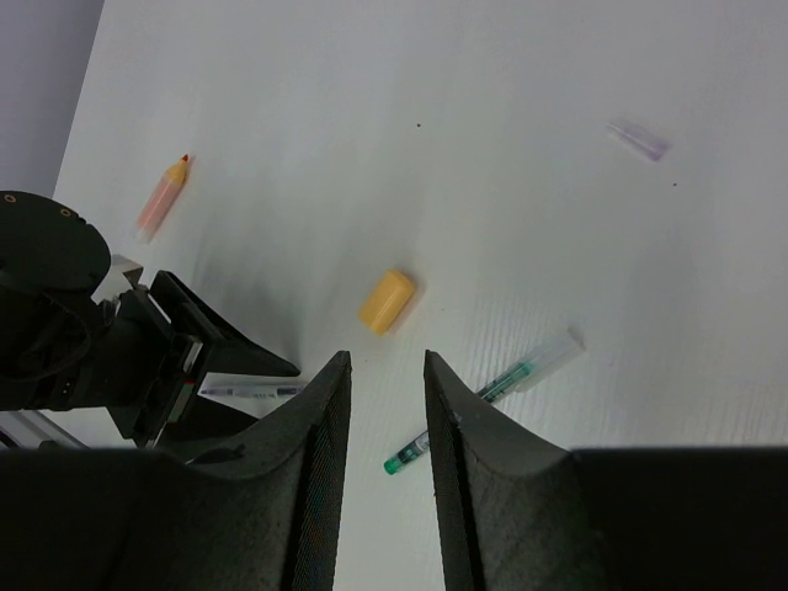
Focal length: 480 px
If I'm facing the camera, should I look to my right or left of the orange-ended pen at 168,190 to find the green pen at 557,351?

left

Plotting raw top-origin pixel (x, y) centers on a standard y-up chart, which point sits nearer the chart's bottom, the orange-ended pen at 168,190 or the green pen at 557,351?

the orange-ended pen

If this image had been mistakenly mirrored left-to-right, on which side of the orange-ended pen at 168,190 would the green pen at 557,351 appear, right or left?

left

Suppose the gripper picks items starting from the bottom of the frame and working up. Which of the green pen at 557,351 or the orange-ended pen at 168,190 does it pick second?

the orange-ended pen

